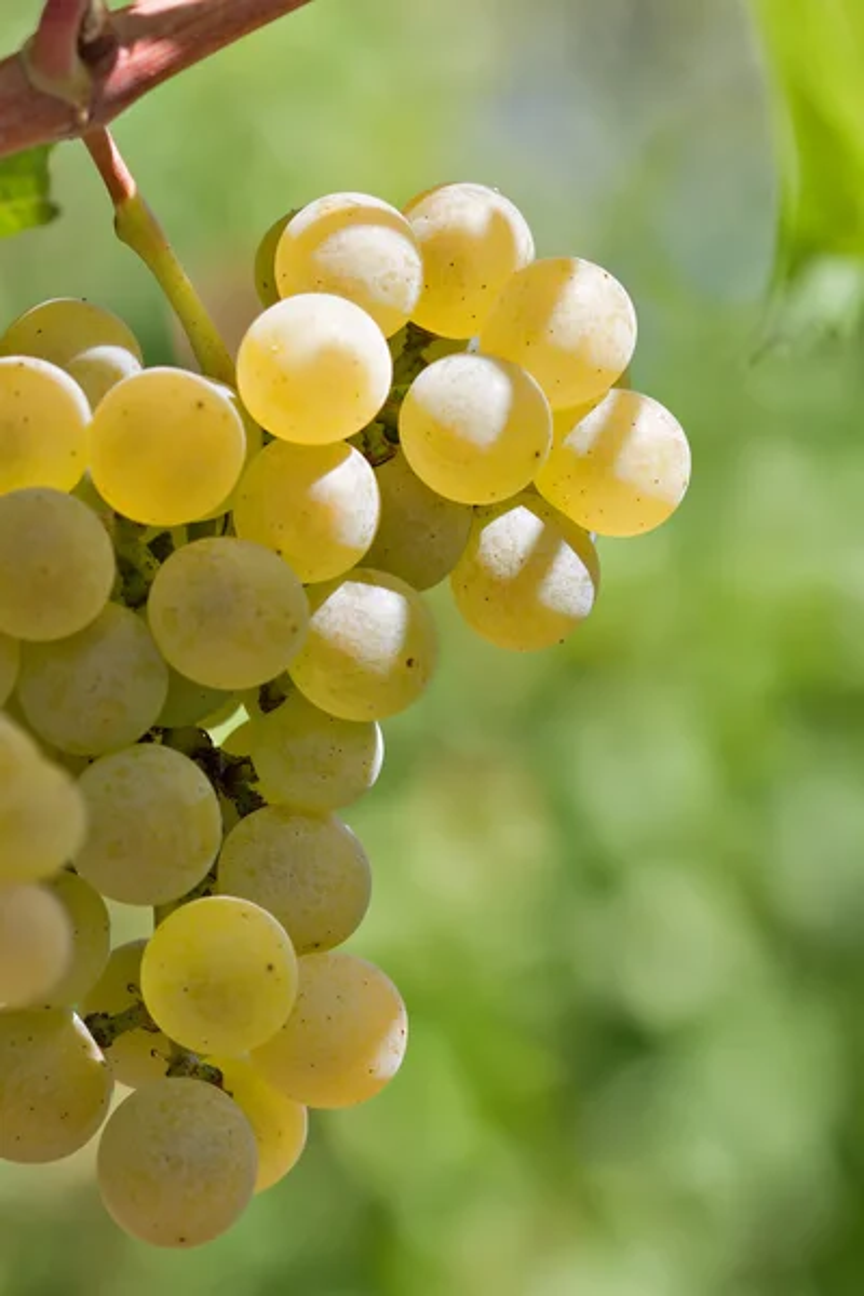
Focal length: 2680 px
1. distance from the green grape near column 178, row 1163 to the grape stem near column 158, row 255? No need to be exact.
approx. 8 centimeters
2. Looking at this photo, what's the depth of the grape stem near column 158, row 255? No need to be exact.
approx. 25 centimeters
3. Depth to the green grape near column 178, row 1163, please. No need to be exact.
approx. 23 centimeters
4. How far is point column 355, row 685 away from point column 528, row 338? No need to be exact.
approx. 4 centimeters
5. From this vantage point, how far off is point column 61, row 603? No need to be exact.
approx. 22 centimeters
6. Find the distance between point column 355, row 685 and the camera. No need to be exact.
approx. 24 centimeters
